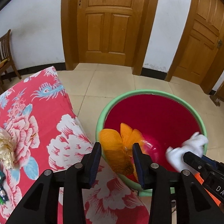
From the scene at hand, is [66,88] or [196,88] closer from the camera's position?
[66,88]

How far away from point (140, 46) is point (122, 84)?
486 millimetres

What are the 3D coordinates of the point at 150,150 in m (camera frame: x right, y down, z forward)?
(0.157, 0.160, 0.398)

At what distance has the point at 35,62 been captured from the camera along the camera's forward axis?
45.24 inches

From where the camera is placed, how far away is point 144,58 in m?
1.09

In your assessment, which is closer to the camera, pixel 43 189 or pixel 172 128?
pixel 43 189

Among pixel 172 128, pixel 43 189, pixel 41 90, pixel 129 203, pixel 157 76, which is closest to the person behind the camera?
pixel 43 189

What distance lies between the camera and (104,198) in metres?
0.10

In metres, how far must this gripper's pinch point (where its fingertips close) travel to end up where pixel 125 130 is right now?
0.02

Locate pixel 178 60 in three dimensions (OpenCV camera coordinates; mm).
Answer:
(801, -658, 1013)

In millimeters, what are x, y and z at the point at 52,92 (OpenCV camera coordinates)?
(-137, -46, 214)

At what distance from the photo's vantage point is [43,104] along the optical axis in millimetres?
192

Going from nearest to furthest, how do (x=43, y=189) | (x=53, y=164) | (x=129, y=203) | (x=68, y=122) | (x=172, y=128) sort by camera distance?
1. (x=43, y=189)
2. (x=129, y=203)
3. (x=53, y=164)
4. (x=68, y=122)
5. (x=172, y=128)

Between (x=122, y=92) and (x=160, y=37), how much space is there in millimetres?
759

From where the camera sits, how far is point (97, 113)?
2.876 feet

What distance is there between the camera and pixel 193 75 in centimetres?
129.0

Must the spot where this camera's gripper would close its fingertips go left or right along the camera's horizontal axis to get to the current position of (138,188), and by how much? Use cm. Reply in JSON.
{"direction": "right", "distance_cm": 3.4}

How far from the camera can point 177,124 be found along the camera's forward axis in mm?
276

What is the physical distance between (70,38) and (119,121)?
126.0 centimetres

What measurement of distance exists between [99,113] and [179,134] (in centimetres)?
68.4

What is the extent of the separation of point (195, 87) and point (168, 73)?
669 millimetres

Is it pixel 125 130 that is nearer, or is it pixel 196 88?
pixel 125 130

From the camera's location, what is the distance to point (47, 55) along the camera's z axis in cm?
109.5

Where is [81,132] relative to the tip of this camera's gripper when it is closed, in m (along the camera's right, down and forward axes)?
(-0.056, -0.011, 0.032)

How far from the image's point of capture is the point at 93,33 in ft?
3.48

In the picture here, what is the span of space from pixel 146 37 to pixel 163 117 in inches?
39.89

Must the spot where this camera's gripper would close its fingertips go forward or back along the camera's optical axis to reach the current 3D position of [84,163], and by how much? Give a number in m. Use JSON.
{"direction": "back", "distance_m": 0.050}
